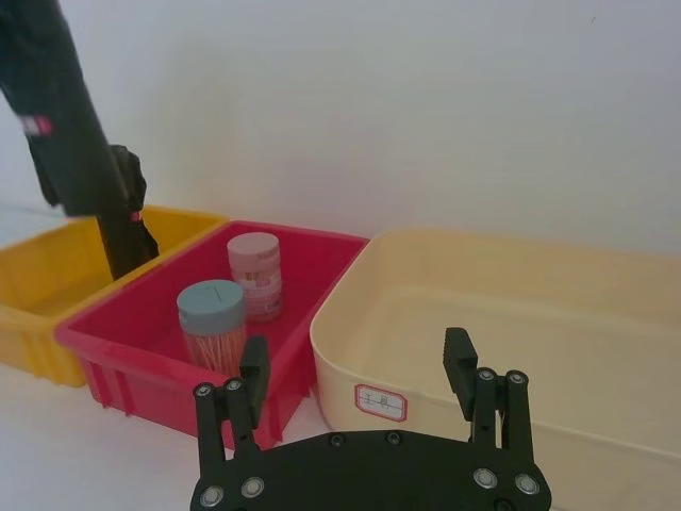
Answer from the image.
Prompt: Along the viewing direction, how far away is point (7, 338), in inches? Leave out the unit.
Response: 13.2

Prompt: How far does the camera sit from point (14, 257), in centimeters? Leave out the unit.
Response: 42.7

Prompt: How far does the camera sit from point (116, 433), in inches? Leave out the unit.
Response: 12.0

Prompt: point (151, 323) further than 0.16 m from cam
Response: yep

